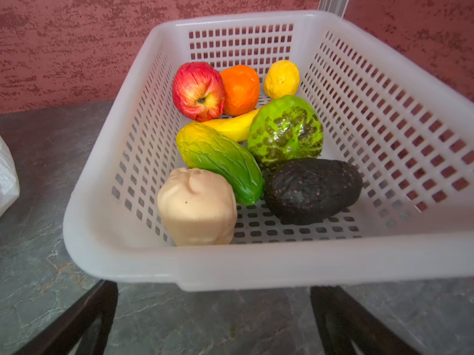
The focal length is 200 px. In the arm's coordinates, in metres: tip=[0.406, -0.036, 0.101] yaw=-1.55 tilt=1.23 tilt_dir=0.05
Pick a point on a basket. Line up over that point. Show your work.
Basket: pixel (268, 270)
Where the gripper would land: (212, 288)
Error right in the picture ≈ 0.026 m
Error up in the picture ≈ 0.003 m
Picture right, in the arm's axes = (cos(yaw), sin(yaw)) = (cos(-1.55), sin(-1.55)) = (0.021, -1.000)
Picture up, in the arm's axes = (-sin(yaw), cos(yaw)) = (1.000, 0.021)
Move = error right × picture right + error up × picture up = 0.026 × (0.021, -1.000) + 0.003 × (1.000, 0.021) = (0.004, -0.026) m
New position = tip + move = (0.406, -0.036) + (0.004, -0.026) = (0.410, -0.062) m
Length of the move = √(0.004² + (-0.026)²) = 0.026 m
Lined up before the move (within 0.02 m)? 0.026 ≥ 0.02, so no
